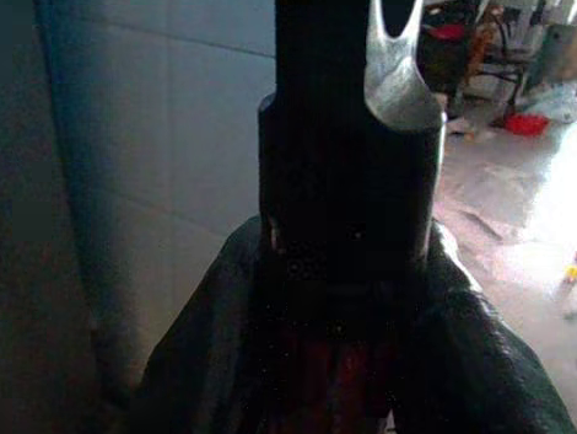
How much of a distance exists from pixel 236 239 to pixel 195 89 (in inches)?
21.35

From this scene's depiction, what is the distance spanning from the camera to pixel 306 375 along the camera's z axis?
77mm

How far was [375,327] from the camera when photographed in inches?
2.82

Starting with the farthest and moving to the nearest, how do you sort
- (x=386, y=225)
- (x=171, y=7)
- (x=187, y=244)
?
(x=187, y=244) → (x=171, y=7) → (x=386, y=225)

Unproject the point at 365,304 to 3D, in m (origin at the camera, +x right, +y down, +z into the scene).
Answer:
(0.011, 0.012, 0.069)

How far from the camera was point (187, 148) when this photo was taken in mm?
637

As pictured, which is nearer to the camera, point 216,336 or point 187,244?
point 216,336

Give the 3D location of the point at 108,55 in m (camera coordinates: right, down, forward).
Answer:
(-0.229, -0.204, 0.635)

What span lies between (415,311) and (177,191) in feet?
2.064

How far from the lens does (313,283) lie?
6.9 cm

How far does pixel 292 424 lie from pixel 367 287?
32mm

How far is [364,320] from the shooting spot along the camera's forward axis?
0.231 feet

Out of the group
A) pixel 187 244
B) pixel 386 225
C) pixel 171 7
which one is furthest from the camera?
pixel 187 244

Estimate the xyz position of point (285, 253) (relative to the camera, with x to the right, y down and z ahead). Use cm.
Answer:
(0.0, 0.5, 6.9)

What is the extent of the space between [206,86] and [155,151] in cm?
13.2

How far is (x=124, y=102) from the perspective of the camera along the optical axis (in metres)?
0.655

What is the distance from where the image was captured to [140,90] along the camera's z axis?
0.633 m

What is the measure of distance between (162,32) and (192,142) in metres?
0.132

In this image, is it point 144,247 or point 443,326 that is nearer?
point 443,326

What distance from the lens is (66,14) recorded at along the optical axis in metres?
0.636

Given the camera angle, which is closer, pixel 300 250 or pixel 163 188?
pixel 300 250

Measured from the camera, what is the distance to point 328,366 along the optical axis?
7.5 cm

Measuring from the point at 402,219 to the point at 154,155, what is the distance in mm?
641
